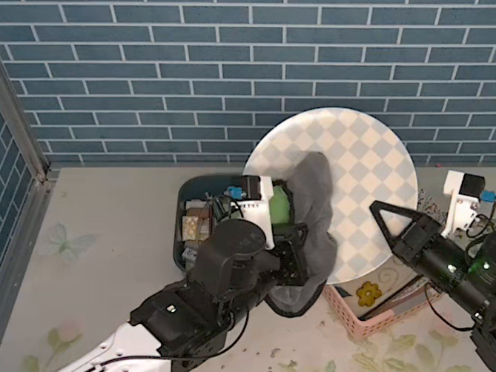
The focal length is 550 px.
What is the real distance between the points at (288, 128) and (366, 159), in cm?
12.4
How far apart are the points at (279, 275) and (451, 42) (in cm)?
63.4
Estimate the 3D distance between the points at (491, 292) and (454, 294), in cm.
6.1
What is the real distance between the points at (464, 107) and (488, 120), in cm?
6.8
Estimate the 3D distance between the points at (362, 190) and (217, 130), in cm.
52.6
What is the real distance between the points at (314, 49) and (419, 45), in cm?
19.9
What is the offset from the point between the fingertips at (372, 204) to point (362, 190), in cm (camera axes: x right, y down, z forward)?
-1.3, -2.0, 0.7
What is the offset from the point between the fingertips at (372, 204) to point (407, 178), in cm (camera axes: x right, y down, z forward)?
4.6, -3.4, -0.6
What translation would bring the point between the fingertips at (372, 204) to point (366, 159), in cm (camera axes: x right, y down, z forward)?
-0.5, -6.3, 1.6
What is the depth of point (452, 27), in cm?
100.8
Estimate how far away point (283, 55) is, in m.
1.042
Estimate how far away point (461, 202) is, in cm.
69.9
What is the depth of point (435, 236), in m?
0.680
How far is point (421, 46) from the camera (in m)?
1.039
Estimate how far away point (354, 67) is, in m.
1.087
